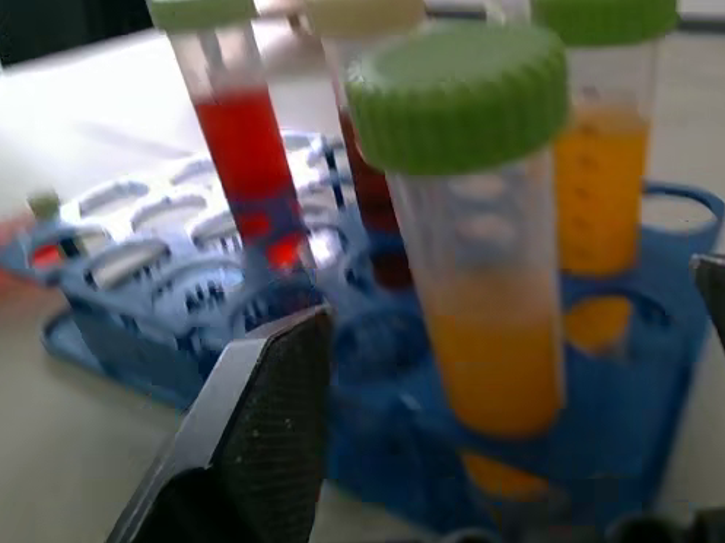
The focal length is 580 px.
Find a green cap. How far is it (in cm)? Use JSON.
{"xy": [457, 98], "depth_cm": 7.9}
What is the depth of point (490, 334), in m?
0.107
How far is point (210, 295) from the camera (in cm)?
17.4
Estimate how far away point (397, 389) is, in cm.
13.5
